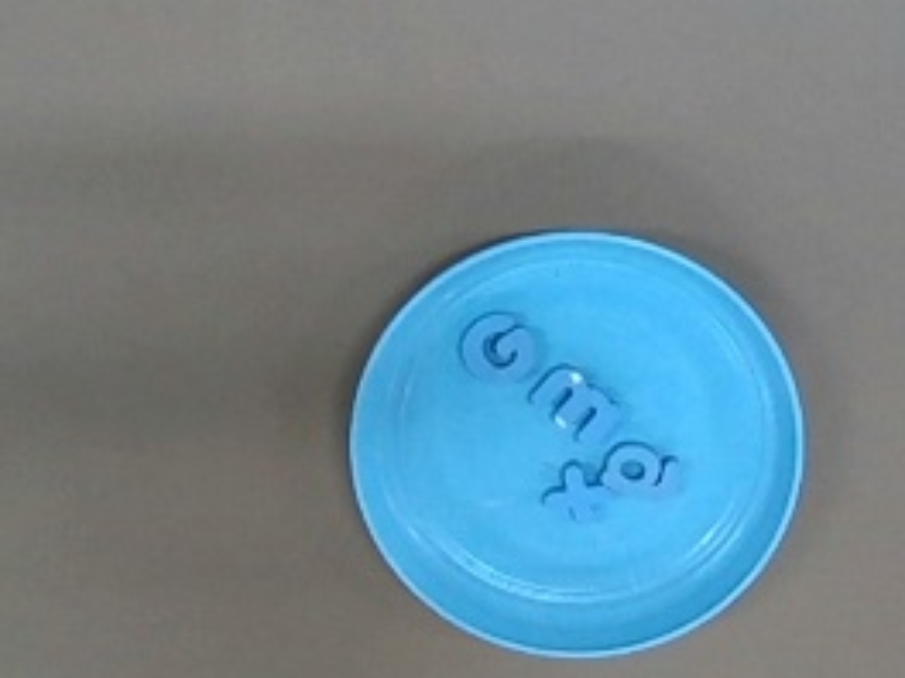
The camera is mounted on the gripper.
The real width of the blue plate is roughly 19.8 centimeters.
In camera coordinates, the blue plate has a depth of 59.4 centimeters.
